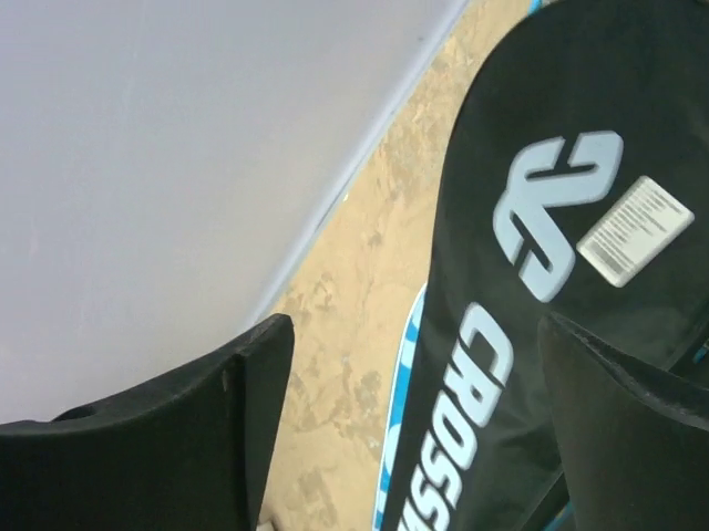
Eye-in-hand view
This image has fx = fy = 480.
* **distance, fingertips to the black cover located at 641,72:** 21.5cm.
